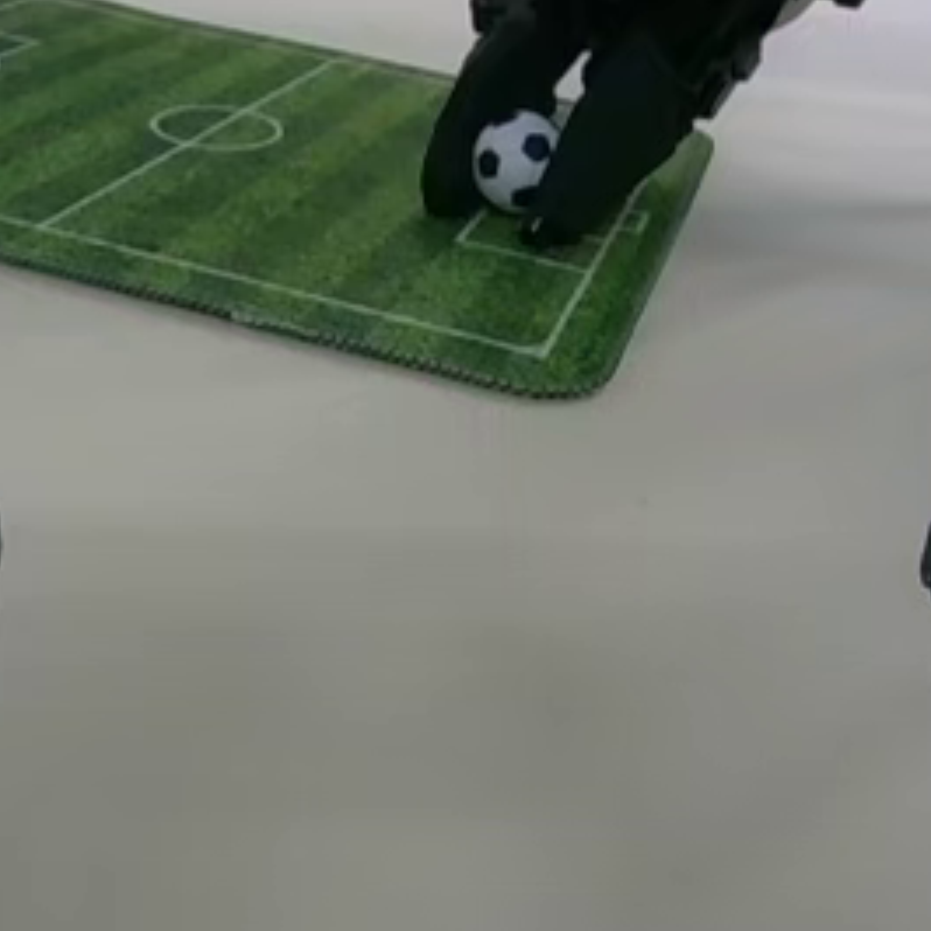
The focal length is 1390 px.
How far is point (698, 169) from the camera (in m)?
0.366
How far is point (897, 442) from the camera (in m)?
0.248
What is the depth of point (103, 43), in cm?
39.5
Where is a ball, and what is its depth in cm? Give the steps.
Pixel: (516, 159)
Endpoints: (488, 200), (532, 113)
Size in the image = sqrt((532 - 488)^2 + (200 - 113)^2) = 97 px
Actual size: about 2.2 cm
Depth = focal length * actual size / size in the image = 1390 * 2.2 / 97 = 31.5 cm
